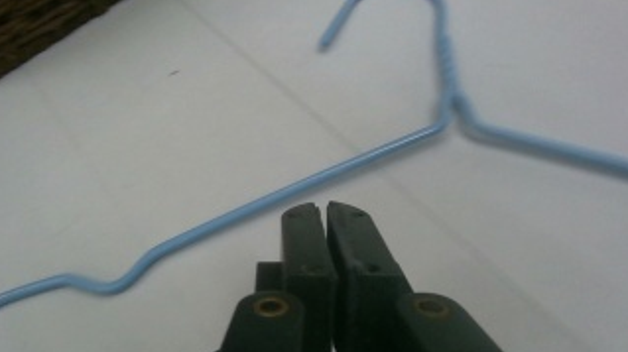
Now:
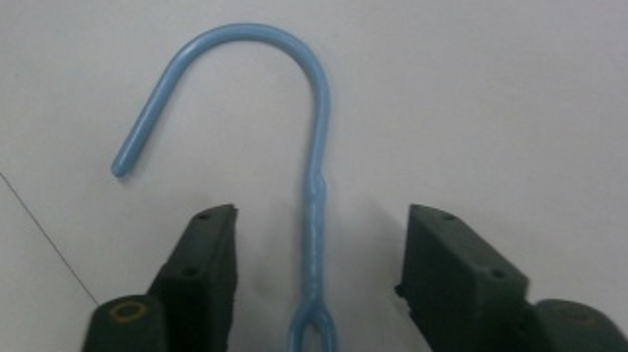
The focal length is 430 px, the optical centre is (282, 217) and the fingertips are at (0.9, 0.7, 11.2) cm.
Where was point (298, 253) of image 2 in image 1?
[436, 57]
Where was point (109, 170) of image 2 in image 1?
[315, 47]
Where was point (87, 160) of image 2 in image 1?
[301, 46]
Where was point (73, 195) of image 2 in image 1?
[293, 62]
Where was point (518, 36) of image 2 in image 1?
out of view
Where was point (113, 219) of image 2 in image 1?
[318, 70]
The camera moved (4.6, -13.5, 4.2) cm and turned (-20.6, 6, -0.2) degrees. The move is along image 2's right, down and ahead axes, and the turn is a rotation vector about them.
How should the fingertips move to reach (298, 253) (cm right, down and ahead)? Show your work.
In image 1: (436, 57)
Lens distortion: small
Corrected for the turn = (436, 57) rotated by (20.6, -6, 0.2) degrees = (417, -145)
Disparity in y = -145 - 253 = -398 px
Pixels from centre = -145 - 217 = -362 px
Depth = (focal length · move down - pixels from centre · move ahead) / disparity = (430 · (-13.5) - (-362) · 4.2) / (-398) = (-5805 - (-1520.4)) / (-398) = -4284.6 / (-398) = 10.8 cm
Right of the camera = (x - centre x) · depth / focal length = (298 - 282) · 10.8 / 430 = 0.4 cm
Down from the camera = (y - centre y) · depth / focal length = (253 - 217) · 10.8 / 430 = 0.9 cm
Offset = (right, down, depth) - fingertips = (0.4, 0.9, 10.8) - (0.9, 0.7, 11.2) = (-0.5, 0.2, -0.4) cm
Between the fingers? yes
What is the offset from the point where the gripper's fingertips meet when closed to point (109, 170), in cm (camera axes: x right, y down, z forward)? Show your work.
In image 1: (315, 47)
Lens distortion: small
Corrected for the turn = (315, 47) rotated by (20.6, -6, 0.2) degrees = (273, -171)
Disparity in y = -171 - 170 = -341 px
Pixels from centre = -171 - 217 = -388 px
Depth = (focal length · move down - pixels from centre · move ahead) / disparity = (430 · (-13.5) - (-388) · 4.2) / (-341) = (-5805 - (-1629.6)) / (-341) = -4175.4 / (-341) = 12.2 cm
Right of the camera = (x - centre x) · depth / focal length = (109 - 282) · 12.2 / 430 = -4.9 cm
Down from the camera = (y - centre y) · depth / focal length = (170 - 217) · 12.2 / 430 = -1.3 cm
Offset = (right, down, depth) - fingertips = (-4.9, -1.3, 12.2) - (0.9, 0.7, 11.2) = (-5.8, -2.0, 1.0) cm
Between the fingers? no
